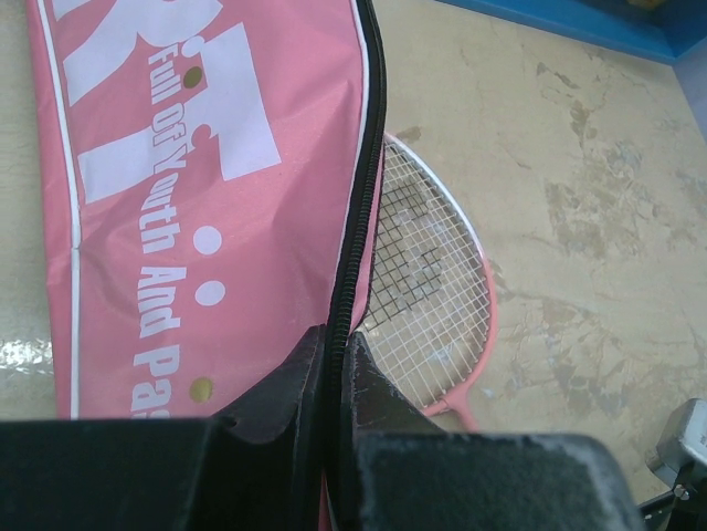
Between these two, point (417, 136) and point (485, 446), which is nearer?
point (485, 446)

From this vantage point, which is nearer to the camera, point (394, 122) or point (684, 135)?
point (394, 122)

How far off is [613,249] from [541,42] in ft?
0.887

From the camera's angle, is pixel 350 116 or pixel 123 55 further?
pixel 123 55

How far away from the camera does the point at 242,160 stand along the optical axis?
0.576 ft

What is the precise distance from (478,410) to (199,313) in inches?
8.79

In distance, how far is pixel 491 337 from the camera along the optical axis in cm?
33.6

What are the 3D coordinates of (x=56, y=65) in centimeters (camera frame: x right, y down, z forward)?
(-16.7, -11.2, 23.4)

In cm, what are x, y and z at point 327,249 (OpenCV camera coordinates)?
(-1.2, -0.7, 15.4)

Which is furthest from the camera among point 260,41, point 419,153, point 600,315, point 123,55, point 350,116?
point 600,315

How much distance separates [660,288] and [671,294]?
0.060 feet

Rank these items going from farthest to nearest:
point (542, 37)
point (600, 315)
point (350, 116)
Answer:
1. point (542, 37)
2. point (600, 315)
3. point (350, 116)

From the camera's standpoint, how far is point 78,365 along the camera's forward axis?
182 millimetres

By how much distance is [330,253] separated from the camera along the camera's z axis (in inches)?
5.99

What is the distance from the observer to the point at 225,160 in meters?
0.178

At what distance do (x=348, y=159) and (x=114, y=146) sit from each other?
12.8 cm

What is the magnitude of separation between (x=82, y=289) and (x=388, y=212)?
211mm

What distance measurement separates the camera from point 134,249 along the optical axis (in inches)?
7.20

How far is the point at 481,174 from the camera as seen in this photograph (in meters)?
0.394

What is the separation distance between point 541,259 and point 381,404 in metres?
0.349

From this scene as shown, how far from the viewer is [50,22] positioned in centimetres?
24.1

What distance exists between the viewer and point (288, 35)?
0.183 metres

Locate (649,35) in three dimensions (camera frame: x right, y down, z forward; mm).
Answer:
(434, -350, 641)
